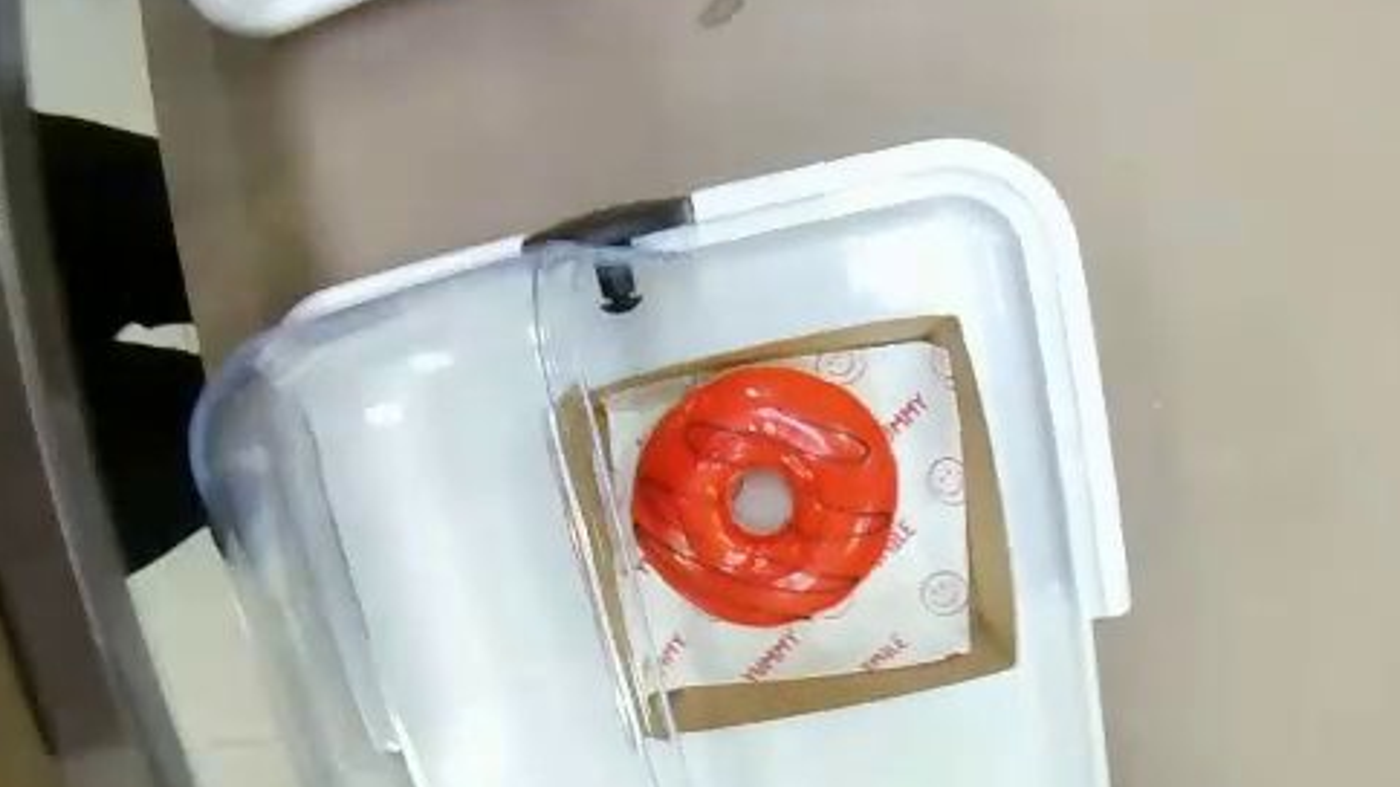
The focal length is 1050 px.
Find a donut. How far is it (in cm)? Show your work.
Position in the image: (767, 438)
Edges: (675, 587), (859, 403)
Size in the image = sqrt((859 - 675)**2 + (587 - 403)**2) = 260 px
Actual size ~ 9.1 cm
Depth = focal length * actual size / size in the image = 1050 * 9.1 / 260 = 36.8 cm
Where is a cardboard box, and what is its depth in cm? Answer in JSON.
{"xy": [724, 704], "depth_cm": 38.9}
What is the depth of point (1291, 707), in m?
0.41
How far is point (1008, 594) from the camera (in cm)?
37.9
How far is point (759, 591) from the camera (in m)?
0.36
